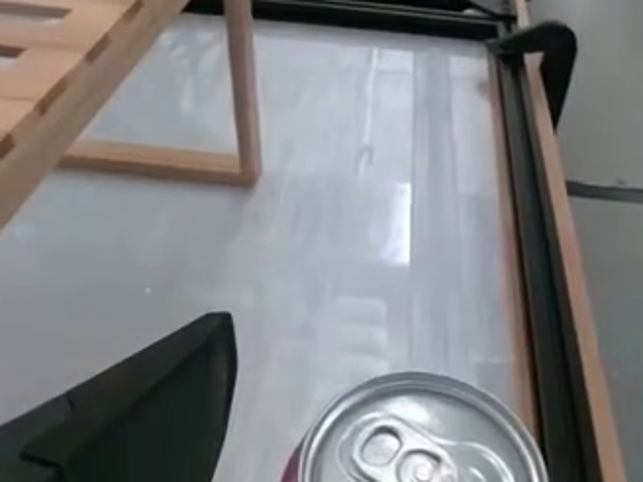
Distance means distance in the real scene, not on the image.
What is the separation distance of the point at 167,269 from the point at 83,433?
1.018 feet

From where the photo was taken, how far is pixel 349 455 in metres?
0.15

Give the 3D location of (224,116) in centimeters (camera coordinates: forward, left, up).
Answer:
(48.3, 7.1, 9.3)

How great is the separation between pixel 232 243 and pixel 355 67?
22.8 cm

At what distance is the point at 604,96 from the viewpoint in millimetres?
2152

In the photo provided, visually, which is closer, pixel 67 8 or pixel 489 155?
pixel 67 8

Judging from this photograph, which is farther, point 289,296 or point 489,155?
point 489,155

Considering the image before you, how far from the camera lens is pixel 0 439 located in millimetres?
67

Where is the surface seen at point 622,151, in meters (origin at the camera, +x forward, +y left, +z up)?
(1.888, -0.926, 0.275)

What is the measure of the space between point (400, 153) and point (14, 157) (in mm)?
334

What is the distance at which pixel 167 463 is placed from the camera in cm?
8.4

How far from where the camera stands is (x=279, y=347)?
331mm

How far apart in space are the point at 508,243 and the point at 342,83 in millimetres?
208

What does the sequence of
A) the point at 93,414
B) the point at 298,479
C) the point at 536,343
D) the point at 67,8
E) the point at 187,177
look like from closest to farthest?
the point at 93,414, the point at 298,479, the point at 67,8, the point at 536,343, the point at 187,177

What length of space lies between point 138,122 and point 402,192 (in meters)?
0.20

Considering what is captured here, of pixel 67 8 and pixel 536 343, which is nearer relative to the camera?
pixel 67 8

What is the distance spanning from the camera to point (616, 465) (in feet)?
0.89

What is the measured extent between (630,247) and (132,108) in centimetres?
141.5

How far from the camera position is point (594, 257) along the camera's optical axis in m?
1.53

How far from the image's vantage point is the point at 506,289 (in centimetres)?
36.7

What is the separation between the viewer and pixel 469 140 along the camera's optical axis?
473 mm

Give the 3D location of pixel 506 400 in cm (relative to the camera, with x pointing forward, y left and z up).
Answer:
(30.7, -9.1, -7.9)

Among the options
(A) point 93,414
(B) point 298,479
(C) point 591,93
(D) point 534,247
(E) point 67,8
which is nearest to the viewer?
(A) point 93,414
